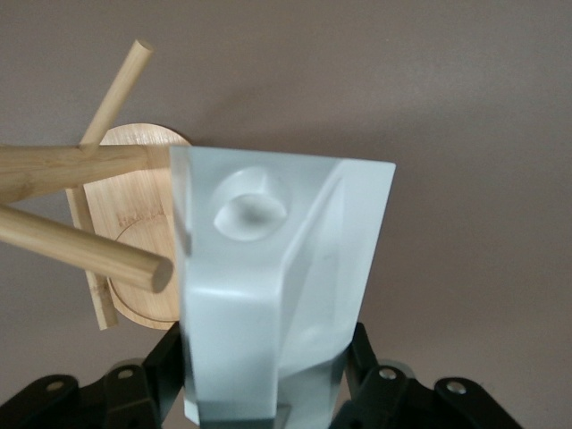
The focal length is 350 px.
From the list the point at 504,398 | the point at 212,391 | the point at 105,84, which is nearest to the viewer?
the point at 212,391

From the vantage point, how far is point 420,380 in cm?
45.1

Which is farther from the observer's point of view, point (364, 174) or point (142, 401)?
point (364, 174)

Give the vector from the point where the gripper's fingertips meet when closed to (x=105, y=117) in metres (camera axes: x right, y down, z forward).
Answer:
(-0.092, -0.119, 0.028)

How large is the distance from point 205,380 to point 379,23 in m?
0.364

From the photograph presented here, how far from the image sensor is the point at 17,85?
31.7 cm

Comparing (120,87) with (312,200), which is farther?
(120,87)

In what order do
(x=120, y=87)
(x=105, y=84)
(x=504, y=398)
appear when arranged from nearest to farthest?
(x=120, y=87) → (x=105, y=84) → (x=504, y=398)

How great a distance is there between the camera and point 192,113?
344 millimetres

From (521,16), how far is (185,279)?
17.71 inches

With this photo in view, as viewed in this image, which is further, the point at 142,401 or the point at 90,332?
the point at 90,332

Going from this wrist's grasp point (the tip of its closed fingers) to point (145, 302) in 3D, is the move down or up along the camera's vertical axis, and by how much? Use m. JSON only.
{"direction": "down", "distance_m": 0.028}

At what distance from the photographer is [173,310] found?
375 millimetres

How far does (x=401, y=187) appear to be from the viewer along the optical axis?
1.281ft

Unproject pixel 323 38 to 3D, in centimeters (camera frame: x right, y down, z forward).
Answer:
(3.5, -18.0, 34.6)

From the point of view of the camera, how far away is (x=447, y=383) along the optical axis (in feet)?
0.347

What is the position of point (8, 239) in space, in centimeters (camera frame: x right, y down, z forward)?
(-7.6, 0.6, 9.3)

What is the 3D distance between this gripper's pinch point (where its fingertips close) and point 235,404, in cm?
3.6

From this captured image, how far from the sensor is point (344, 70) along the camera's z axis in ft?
1.165

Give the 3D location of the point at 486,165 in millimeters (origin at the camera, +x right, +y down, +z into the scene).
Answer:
(230, -61, 400)

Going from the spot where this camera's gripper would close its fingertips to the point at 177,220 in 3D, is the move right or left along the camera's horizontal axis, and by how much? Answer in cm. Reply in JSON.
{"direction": "left", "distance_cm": 3.1}

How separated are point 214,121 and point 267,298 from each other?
27.9 centimetres

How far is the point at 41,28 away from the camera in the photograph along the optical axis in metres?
0.310

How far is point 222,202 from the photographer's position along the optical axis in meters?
0.126

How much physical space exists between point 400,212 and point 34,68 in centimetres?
39.4

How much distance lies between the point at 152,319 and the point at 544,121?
49.8 cm

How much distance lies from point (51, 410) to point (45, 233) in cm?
4.8
